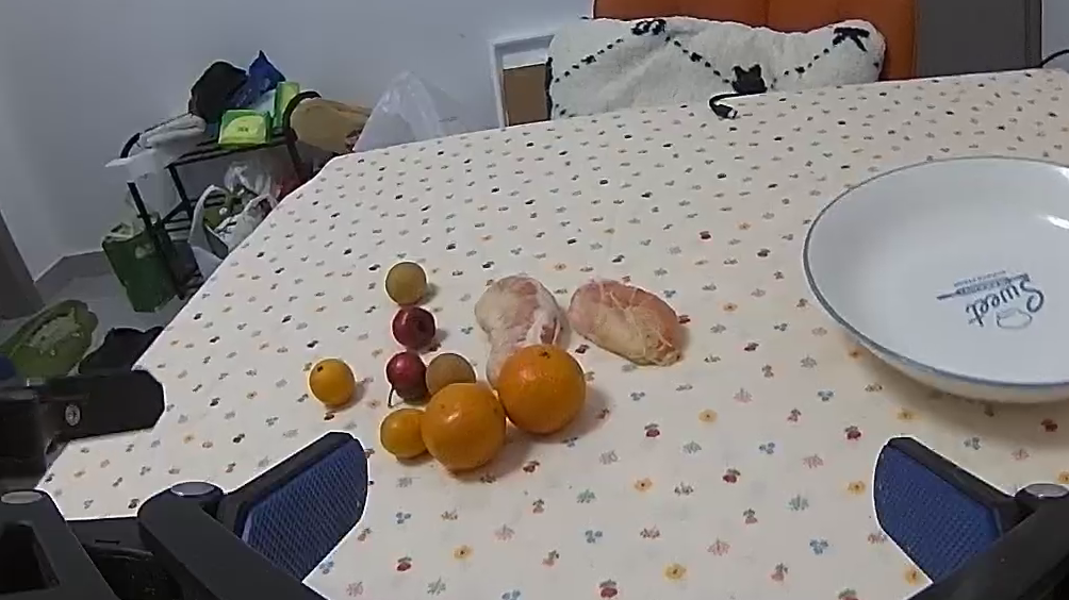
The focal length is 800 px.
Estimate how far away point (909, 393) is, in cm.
33.6
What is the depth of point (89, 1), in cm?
191.1
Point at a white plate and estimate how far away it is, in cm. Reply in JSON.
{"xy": [1005, 280], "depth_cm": 38.3}
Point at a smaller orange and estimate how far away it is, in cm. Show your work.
Pixel: (543, 385)
Edges: (509, 356), (573, 420)
Apparent size = √((573 - 509)² + (420 - 356)²) = 91 px
True size ≈ 4.1 cm
Depth = focal length × true size / apparent size = 800 × 4.1 / 91 = 36.0 cm
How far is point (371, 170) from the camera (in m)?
0.702
